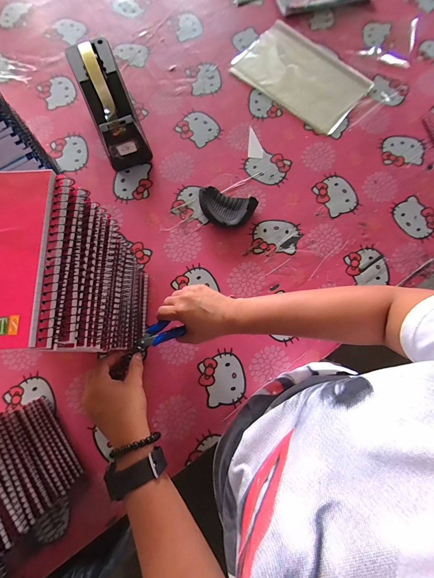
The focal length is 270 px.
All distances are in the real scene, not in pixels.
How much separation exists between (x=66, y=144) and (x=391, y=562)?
70.1 centimetres

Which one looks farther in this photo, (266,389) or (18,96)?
(18,96)

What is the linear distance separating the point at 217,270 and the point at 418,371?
1.085 ft

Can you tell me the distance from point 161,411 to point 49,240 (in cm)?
33.1

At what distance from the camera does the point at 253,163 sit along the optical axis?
0.531 meters

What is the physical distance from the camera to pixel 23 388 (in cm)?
43.9

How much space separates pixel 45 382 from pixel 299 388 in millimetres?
396

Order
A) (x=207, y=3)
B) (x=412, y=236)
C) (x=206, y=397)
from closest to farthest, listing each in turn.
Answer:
1. (x=206, y=397)
2. (x=412, y=236)
3. (x=207, y=3)

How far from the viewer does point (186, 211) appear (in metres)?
0.509

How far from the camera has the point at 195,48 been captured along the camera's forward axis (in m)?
0.598

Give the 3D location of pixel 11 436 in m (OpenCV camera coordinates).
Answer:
(-0.257, 0.185, 0.342)

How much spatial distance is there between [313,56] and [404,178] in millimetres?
324

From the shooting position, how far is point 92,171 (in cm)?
52.4

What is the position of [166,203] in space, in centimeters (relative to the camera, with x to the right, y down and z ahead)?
(-9.5, -16.1, 51.2)

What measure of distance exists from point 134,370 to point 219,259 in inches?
9.38

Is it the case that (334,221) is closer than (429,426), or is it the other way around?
(429,426)

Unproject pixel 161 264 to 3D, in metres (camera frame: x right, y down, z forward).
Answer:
(-0.099, -0.043, 0.487)

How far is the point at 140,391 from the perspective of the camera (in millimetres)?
338

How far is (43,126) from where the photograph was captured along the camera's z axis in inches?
21.39

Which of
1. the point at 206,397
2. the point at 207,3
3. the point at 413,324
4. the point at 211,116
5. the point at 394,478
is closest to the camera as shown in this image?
the point at 394,478

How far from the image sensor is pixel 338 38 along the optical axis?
0.616 meters

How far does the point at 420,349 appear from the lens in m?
0.268

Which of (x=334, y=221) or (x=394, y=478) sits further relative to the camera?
(x=334, y=221)
